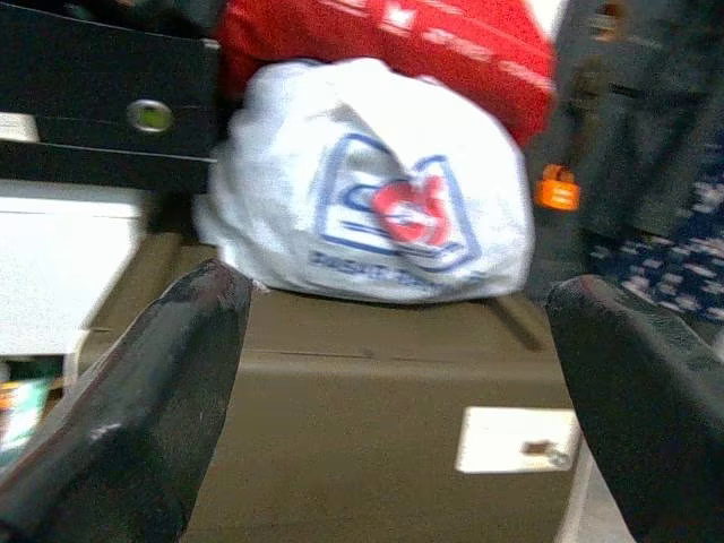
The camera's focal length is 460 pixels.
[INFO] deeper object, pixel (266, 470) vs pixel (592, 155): Pixel (592, 155).
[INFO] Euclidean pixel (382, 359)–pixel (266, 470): 10.7 centimetres.
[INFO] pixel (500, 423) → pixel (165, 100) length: 35.4 centimetres.
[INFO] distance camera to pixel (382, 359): 32.8 centimetres.
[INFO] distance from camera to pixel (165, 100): 34.7 centimetres.
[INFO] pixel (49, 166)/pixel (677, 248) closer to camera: Pixel (49, 166).
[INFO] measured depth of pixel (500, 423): 35.1 centimetres.
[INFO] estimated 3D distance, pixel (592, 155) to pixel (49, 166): 87.5 centimetres.
